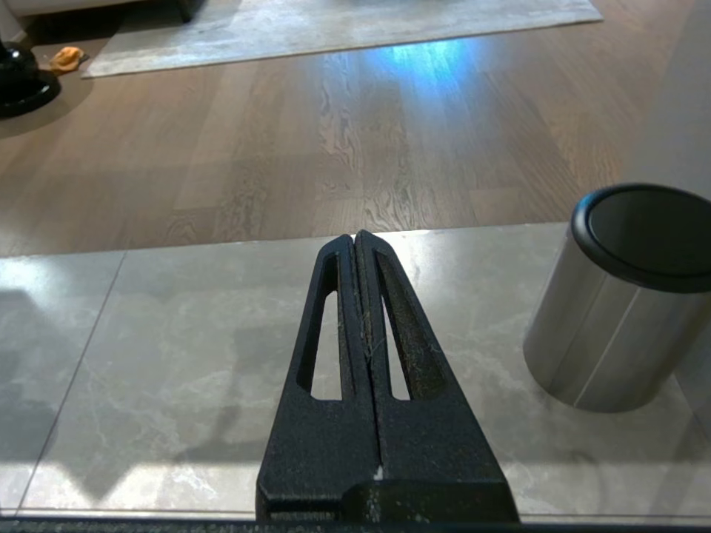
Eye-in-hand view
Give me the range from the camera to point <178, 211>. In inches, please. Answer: About 46.0 in from the camera.
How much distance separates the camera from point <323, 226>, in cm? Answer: Roughly 110.0 cm from the viewpoint.
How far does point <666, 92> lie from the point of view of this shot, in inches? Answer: I'd say 31.9 in.
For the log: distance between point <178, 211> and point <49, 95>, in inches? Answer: ~35.4 in
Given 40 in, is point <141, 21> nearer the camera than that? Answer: No.
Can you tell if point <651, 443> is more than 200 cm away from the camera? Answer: No.
